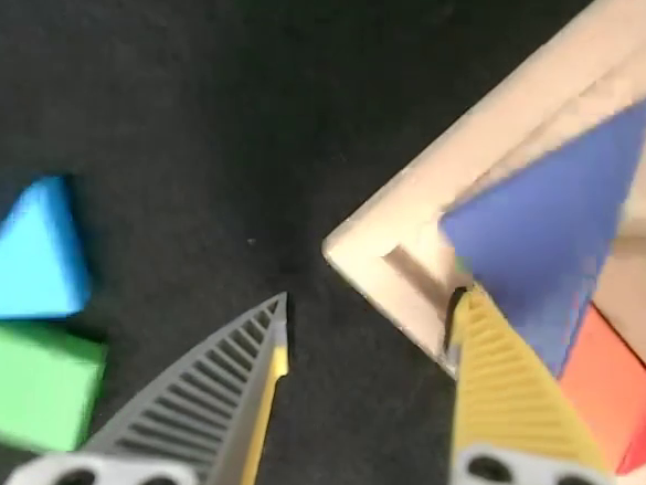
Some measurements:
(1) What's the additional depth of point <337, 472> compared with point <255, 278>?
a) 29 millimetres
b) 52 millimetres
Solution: a
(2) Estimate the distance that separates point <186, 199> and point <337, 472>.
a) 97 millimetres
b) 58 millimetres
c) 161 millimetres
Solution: a
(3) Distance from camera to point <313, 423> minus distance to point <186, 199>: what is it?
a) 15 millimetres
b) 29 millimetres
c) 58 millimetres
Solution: b
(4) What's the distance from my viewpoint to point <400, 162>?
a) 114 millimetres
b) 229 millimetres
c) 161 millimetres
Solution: a
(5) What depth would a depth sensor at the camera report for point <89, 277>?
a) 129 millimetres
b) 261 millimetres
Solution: a
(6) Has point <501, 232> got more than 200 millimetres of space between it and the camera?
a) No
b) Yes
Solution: a
